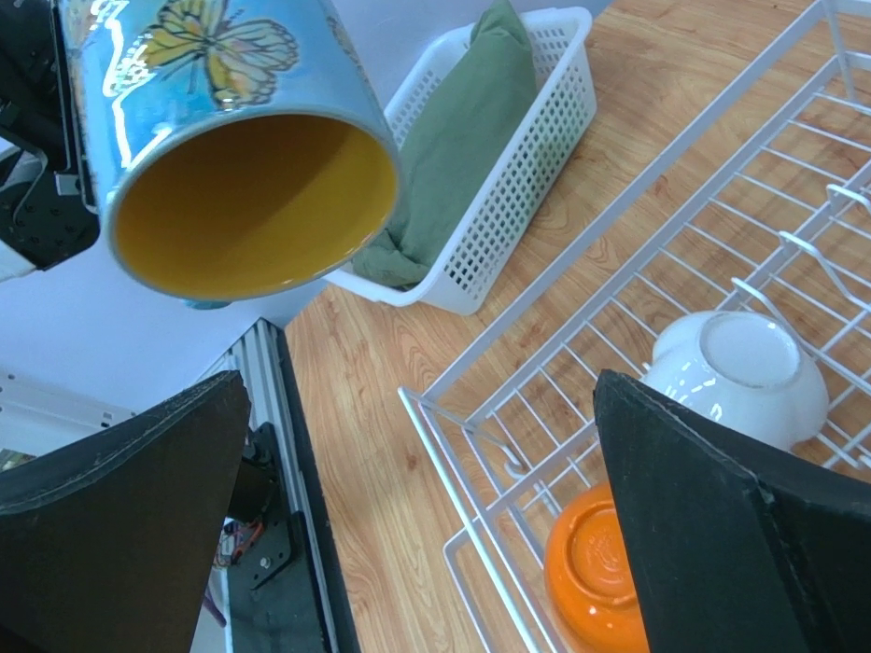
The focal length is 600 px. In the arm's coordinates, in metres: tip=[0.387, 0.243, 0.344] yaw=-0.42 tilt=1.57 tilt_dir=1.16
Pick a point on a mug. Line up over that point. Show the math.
Mug: at (246, 206)
Spot straight below the gripper: (753, 626)
Gap right in the image ≈ -0.053 m
Gap up in the image ≈ 0.078 m
Image right, in the arm's axes = (cos(yaw), sin(yaw)) = (cos(-0.42), sin(-0.42)) = (0.913, -0.408)
Image up, in the arm's axes = (-sin(yaw), cos(yaw)) = (0.408, 0.913)
Move = gap right * image right + gap up * image up = -0.053 * (0.913, -0.408) + 0.078 * (0.408, 0.913) = (-0.017, 0.093) m
Target = tip + move = (0.387, 0.243) + (-0.017, 0.093) = (0.370, 0.336) m
Length of the move = sqrt((-0.017)^2 + 0.093^2) = 0.095 m
Lined up already (within 0.02 m)? 0.095 >= 0.02, so no
